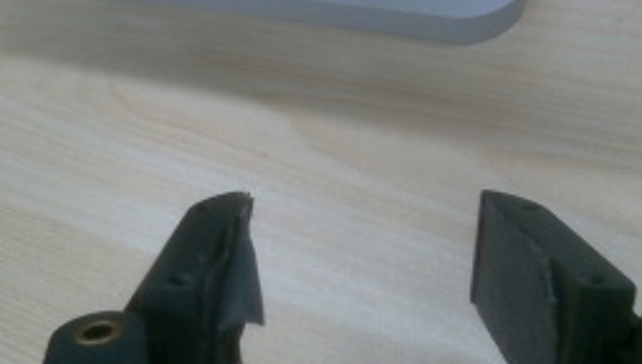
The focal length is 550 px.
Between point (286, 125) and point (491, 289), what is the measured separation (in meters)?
0.109

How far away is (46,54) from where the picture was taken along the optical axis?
0.784ft

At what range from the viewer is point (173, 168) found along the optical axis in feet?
0.629

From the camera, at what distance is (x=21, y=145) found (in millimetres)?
213

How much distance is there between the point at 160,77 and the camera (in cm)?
21.6

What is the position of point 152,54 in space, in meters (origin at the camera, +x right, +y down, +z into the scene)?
(-0.068, -0.052, 0.224)

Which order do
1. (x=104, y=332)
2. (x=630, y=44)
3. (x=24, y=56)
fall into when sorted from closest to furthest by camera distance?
(x=104, y=332)
(x=630, y=44)
(x=24, y=56)

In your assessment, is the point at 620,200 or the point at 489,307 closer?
the point at 489,307

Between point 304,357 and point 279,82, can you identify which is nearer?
point 304,357

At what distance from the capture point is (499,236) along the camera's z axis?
3.69 inches

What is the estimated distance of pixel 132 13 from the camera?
240 millimetres

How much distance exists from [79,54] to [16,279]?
10.2 centimetres

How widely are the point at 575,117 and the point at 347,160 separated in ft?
0.231

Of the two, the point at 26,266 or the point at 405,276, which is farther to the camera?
the point at 26,266

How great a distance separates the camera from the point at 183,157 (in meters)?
0.193

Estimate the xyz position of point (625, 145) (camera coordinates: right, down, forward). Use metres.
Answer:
(0.088, -0.011, 0.160)

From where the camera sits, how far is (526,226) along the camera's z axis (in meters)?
0.087

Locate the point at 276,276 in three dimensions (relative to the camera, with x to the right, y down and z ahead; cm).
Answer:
(-1.3, 2.8, 16.2)

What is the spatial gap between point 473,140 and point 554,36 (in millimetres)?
49

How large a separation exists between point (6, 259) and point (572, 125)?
191mm

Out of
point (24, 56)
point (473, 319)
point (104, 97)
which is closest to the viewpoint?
point (473, 319)

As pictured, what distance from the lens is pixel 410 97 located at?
0.185 meters

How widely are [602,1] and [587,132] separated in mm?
55
